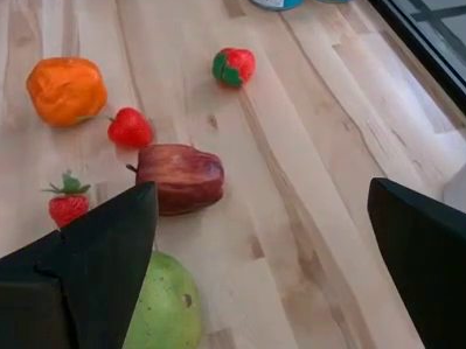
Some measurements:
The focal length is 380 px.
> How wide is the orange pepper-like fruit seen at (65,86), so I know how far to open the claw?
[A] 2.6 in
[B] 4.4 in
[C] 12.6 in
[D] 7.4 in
A
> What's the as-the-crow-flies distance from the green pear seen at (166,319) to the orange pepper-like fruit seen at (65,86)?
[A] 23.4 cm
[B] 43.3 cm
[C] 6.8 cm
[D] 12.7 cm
A
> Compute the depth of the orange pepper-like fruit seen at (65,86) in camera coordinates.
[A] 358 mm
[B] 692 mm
A
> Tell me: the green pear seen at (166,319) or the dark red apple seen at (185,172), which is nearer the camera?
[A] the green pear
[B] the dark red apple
A
